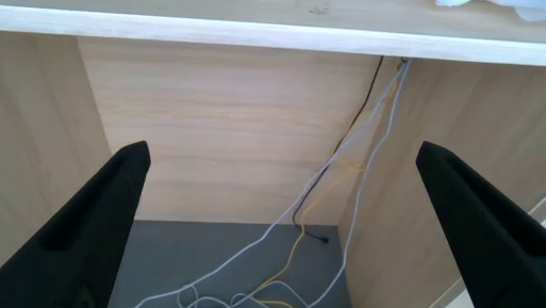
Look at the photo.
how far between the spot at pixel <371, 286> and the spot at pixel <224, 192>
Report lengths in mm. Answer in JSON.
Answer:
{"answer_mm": 534}
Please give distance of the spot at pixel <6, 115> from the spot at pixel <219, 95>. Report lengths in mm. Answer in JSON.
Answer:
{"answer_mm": 462}
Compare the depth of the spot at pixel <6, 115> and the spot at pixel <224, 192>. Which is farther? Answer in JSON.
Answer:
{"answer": "spot at pixel <224, 192>"}
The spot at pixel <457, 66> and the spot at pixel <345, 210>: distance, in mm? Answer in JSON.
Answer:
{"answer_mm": 659}
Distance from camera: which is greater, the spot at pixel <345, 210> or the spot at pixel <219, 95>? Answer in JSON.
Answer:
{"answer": "spot at pixel <345, 210>"}
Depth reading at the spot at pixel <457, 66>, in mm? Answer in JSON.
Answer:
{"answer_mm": 672}
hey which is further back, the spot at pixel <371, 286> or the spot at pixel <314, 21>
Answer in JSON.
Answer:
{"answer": "spot at pixel <371, 286>"}
